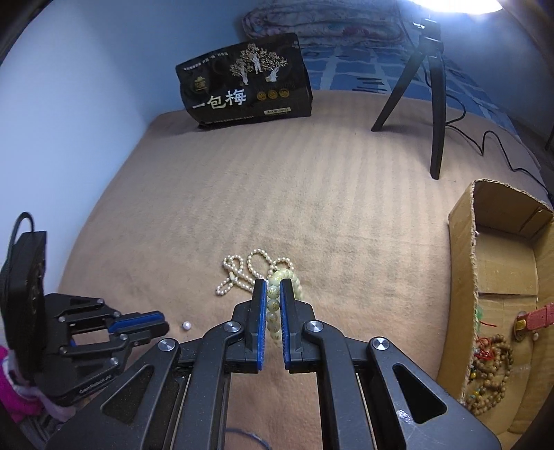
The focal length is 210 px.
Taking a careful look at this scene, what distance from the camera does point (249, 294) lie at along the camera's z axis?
0.196 metres

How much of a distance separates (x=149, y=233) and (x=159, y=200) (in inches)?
2.40

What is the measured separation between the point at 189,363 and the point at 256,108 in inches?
14.68

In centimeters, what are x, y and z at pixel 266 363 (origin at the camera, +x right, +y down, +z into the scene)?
(-0.6, 11.5, 15.8)

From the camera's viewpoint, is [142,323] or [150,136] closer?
[142,323]

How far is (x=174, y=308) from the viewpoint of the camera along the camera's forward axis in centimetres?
20.7

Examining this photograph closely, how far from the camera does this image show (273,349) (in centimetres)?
16.3

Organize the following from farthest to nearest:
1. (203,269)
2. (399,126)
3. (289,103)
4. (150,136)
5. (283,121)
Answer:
1. (150,136)
2. (283,121)
3. (289,103)
4. (399,126)
5. (203,269)

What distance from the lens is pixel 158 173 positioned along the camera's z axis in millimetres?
355

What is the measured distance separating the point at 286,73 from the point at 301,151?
14.1 centimetres

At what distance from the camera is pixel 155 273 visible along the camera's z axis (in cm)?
23.8

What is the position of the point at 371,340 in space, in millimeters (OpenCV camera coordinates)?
(38, 42, 67)

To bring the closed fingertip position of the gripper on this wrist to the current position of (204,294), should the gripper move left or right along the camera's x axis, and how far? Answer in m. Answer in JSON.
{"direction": "left", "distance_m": 0.072}

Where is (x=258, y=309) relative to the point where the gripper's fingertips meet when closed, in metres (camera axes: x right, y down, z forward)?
(-0.007, -0.001, -0.038)

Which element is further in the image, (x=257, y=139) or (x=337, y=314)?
(x=257, y=139)

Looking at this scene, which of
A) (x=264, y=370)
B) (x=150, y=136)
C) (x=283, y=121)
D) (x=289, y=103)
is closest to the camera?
(x=264, y=370)

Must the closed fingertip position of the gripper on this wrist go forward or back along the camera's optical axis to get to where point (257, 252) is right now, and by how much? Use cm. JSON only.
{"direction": "forward", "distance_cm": 8.8}

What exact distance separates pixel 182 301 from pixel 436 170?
34.2 centimetres

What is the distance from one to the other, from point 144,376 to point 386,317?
17.4 centimetres

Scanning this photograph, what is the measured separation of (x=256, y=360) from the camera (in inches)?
2.63

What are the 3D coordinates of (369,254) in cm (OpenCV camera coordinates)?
(9.0, 2.3, 18.5)

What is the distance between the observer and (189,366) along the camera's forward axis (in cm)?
6.2

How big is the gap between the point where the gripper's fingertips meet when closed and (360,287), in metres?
0.089

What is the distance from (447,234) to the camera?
0.167 metres

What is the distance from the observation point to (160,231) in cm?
27.3

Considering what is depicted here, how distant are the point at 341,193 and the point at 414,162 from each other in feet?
0.397

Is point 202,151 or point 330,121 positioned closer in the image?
point 330,121
